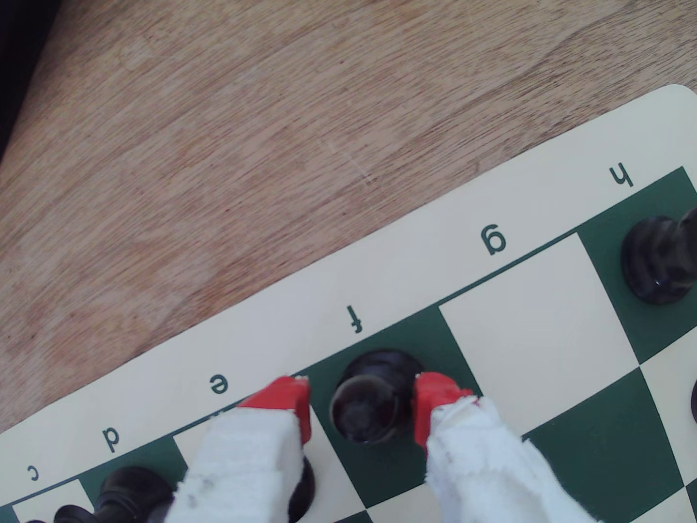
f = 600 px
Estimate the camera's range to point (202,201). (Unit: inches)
about 5.9 inches
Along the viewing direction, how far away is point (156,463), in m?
about 0.142 meters
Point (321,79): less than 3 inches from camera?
no
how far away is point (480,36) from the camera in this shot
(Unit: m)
about 0.144 meters
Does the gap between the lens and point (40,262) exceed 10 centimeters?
yes
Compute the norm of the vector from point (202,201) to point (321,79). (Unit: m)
about 0.044 meters
